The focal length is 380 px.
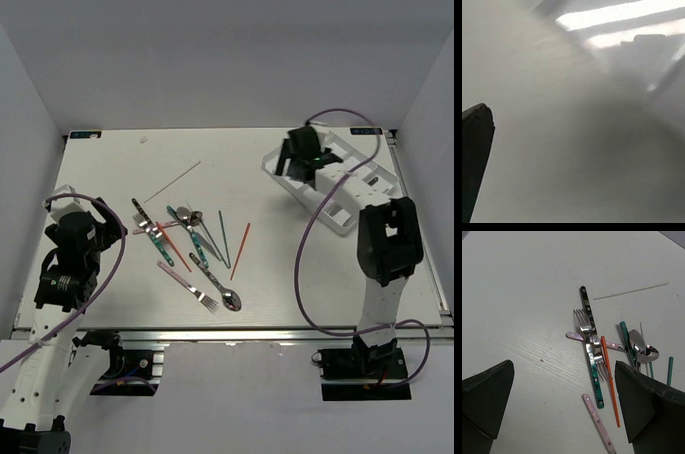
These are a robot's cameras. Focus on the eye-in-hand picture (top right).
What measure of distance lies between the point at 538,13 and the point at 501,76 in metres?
0.05

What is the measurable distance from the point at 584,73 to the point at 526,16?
0.177 feet

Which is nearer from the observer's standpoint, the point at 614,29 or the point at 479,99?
the point at 614,29

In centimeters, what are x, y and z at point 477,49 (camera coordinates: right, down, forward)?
(-6.4, -4.2, 25.9)

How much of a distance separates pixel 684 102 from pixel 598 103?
55 millimetres

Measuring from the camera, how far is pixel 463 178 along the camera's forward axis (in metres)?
0.13

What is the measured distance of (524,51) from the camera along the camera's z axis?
254 mm

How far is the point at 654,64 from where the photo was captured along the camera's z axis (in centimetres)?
23.6

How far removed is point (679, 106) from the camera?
23.9cm

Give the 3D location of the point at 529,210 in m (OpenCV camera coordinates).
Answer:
(-0.029, 0.066, 0.270)

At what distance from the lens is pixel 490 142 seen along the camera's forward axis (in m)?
0.15

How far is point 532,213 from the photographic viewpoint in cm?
27.0

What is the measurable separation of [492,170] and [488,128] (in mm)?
123

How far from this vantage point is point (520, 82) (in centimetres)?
25.8

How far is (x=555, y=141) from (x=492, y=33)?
0.270 ft

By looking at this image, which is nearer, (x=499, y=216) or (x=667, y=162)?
(x=667, y=162)

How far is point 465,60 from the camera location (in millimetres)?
262

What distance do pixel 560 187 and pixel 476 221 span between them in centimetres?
6.4

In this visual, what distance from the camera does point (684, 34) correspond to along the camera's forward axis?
23.0 cm

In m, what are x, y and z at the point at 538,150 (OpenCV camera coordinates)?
(-0.023, 0.026, 0.263)
